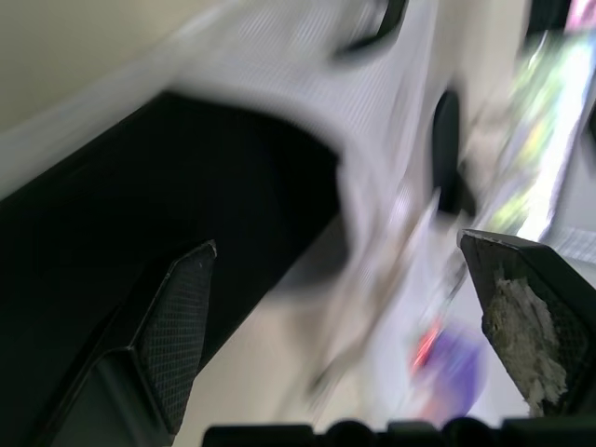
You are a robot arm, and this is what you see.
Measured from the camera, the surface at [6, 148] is 0.08 metres away.
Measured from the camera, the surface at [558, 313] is 0.06 metres away.
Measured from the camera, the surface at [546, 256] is 0.07 metres away.
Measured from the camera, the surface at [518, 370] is 0.07 metres away.
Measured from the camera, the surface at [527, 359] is 0.07 metres away.
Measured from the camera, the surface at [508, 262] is 0.08 metres away.
